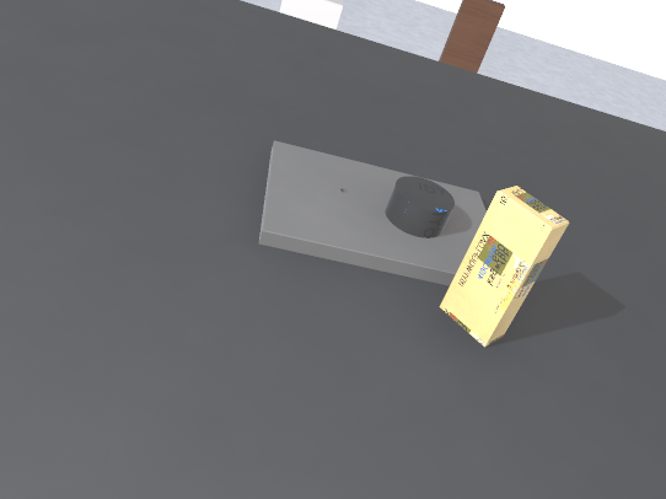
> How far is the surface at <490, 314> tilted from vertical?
0 degrees
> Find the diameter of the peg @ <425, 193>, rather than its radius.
4 cm
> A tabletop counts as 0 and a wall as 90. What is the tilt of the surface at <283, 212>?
0 degrees
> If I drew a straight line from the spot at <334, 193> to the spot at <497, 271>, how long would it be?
13 cm
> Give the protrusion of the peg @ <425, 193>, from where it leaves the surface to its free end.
2 cm
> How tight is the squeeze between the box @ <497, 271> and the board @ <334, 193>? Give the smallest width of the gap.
1 cm
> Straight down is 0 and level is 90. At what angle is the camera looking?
56 degrees
